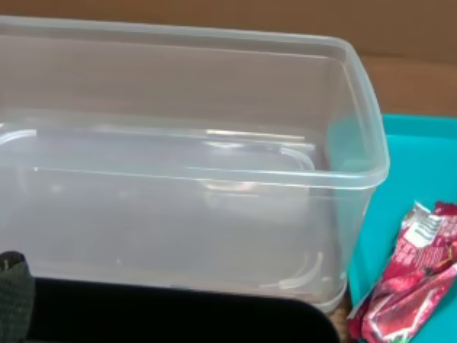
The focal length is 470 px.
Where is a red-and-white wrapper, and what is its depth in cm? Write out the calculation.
Location: (443, 236)
Opposite edges: (398, 242), (450, 284)
Span in pixels = √((450 − 398)² + (284 − 242)²) = 67 px
True span ≈ 4.0 cm
Depth = focal length × true span / span in pixels = 470 × 4.0 / 67 = 28.1 cm
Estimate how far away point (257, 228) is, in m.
0.26
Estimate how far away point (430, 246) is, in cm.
28.4
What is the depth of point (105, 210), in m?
0.26
